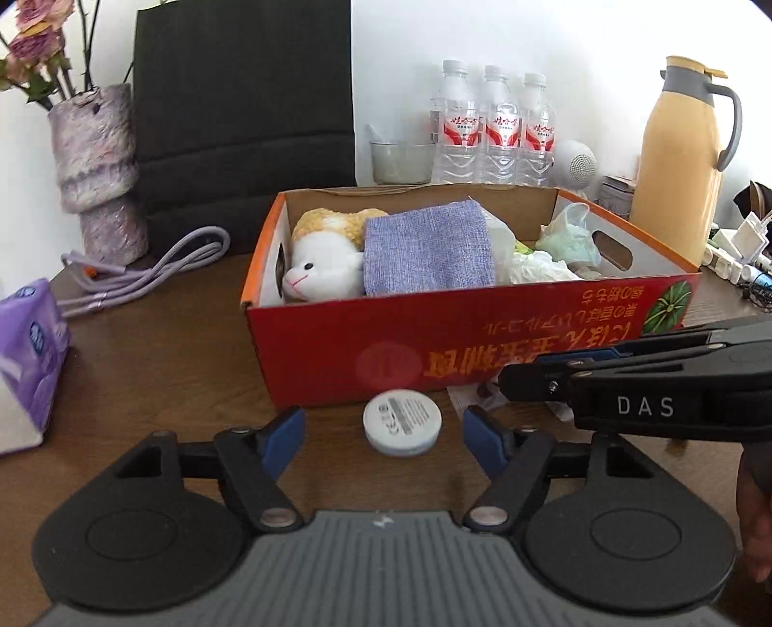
Input: What's the grasp width for the white round tin? Report lengths in cm. Answer in JSON.
Output: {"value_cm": 4.1}
Input: depth of the white round tin
Report lengths in cm. Answer in JSON.
Output: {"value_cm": 18.0}
Input: Find the distance between the red box and the camera. Report lengths in cm. Answer in JSON.
Output: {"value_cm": 19.1}
